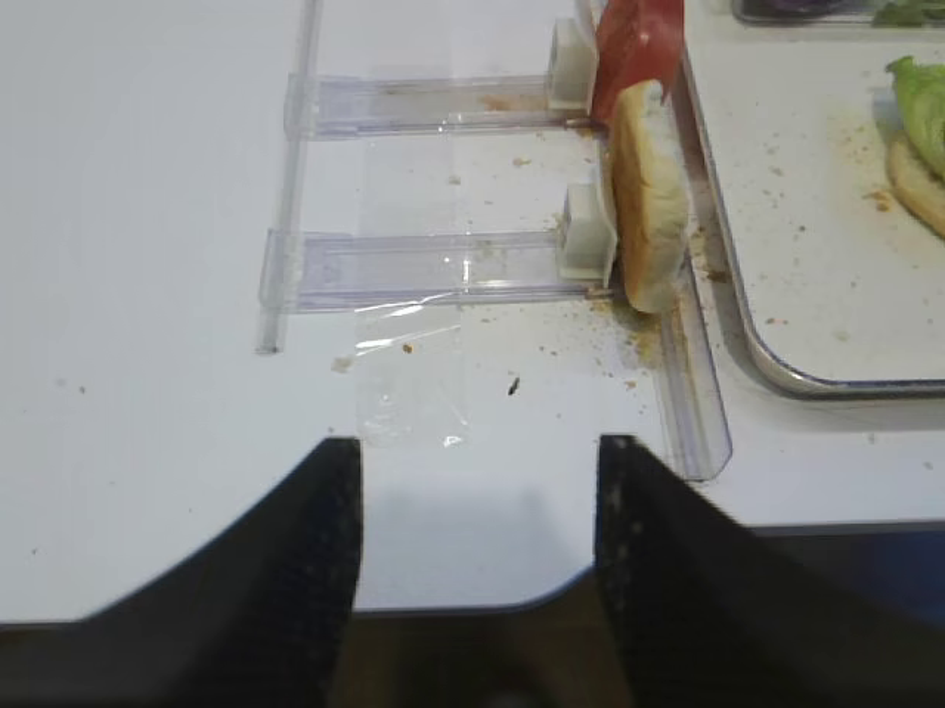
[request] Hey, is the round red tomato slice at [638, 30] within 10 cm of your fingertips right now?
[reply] no
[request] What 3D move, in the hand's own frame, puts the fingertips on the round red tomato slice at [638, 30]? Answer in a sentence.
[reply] In the end effector's own frame, reaching the round red tomato slice at [638, 30] takes a move of 7.1 cm to the right, 7.2 cm up and 22.9 cm forward.
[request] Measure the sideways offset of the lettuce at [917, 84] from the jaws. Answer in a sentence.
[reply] The sideways correction needed to align the end effector with the lettuce at [917, 84] is 20.6 cm to the right.
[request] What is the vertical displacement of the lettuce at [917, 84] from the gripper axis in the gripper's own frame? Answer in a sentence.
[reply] In the wrist view, the vertical jog that puts the tool tip in line with the lettuce at [917, 84] is 4.9 cm up.
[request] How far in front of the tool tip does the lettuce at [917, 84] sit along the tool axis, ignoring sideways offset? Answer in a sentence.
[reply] Moving straight along its axis, the tool tip reaches the level of the lettuce at [917, 84] after 24.9 cm.
